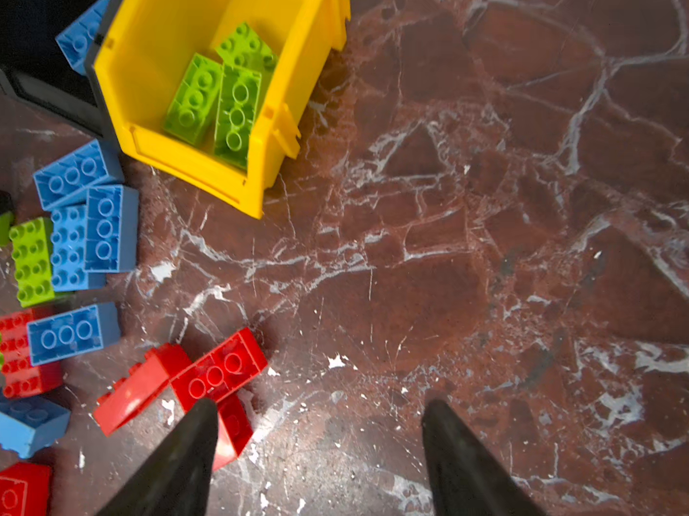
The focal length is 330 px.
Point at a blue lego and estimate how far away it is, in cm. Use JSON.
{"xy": [111, 202], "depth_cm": 27.0}
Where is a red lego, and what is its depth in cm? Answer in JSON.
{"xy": [20, 484], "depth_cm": 25.7}
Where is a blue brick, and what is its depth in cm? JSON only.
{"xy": [23, 423], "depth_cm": 24.9}
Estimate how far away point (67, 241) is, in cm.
27.0
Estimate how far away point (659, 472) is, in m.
0.21
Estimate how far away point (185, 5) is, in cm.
24.5
